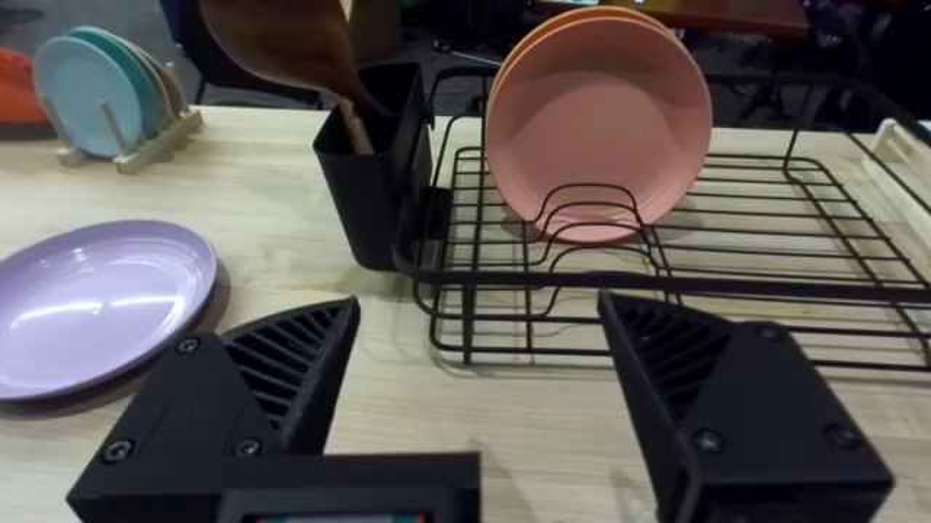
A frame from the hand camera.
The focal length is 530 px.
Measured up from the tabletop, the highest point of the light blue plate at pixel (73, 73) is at 11.4 cm.
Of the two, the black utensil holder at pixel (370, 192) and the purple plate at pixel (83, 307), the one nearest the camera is the black utensil holder.
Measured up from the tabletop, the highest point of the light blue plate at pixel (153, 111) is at 12.2 cm.
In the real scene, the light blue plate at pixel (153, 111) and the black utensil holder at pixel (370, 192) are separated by 34.9 cm, point to point.
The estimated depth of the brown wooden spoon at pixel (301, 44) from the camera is 29.3 cm.
